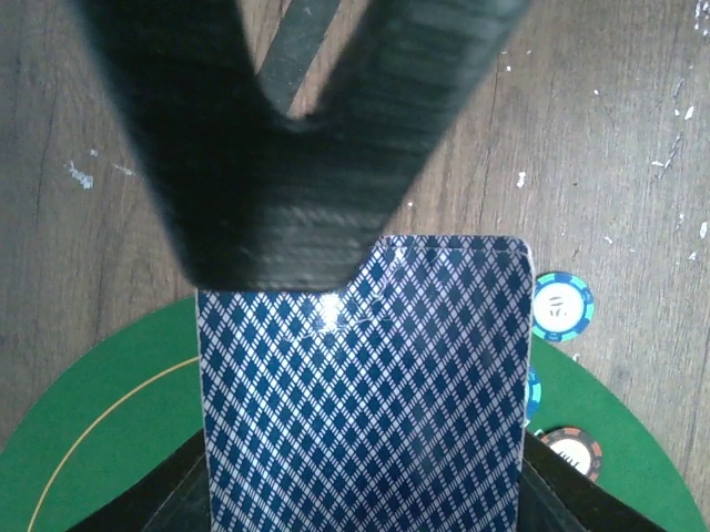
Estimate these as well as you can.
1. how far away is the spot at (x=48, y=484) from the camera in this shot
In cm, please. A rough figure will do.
28 centimeters
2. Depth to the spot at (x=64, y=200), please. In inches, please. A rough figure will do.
10 inches
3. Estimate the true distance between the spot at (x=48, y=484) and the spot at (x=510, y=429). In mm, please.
328 millimeters
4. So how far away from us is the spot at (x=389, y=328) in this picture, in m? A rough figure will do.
0.07 meters
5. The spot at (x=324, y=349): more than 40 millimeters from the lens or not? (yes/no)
Yes
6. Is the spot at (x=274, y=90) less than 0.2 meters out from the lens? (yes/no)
Yes
